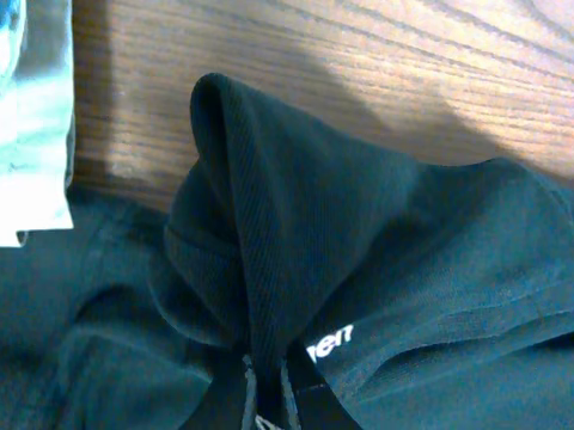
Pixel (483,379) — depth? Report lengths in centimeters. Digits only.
24.0
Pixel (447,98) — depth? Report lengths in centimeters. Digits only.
23.1
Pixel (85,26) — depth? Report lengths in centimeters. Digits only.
17.9
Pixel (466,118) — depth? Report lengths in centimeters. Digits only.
23.5
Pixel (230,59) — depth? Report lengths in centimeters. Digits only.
19.8
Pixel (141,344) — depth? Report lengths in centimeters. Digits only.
17.7
